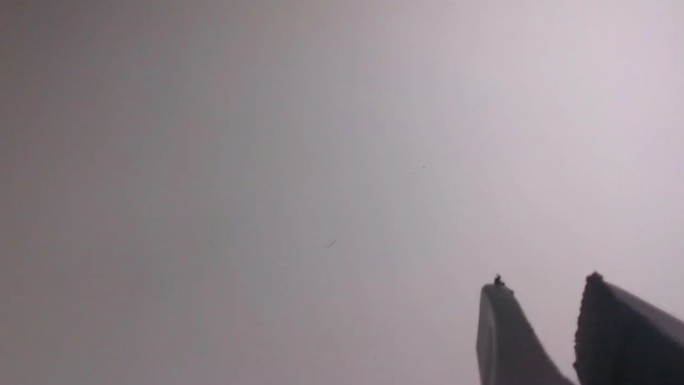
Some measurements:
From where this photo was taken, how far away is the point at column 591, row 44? about 82.2 centimeters
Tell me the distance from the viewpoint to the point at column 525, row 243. about 80.2 centimeters
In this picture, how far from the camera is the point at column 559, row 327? about 78.6 centimeters
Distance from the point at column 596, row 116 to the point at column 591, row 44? about 12.2 centimeters
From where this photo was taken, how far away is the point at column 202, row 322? about 81.3 centimeters
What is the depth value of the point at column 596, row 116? about 81.1 centimeters
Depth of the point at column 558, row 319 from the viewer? about 78.7 centimeters
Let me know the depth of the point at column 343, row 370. about 79.8 centimeters
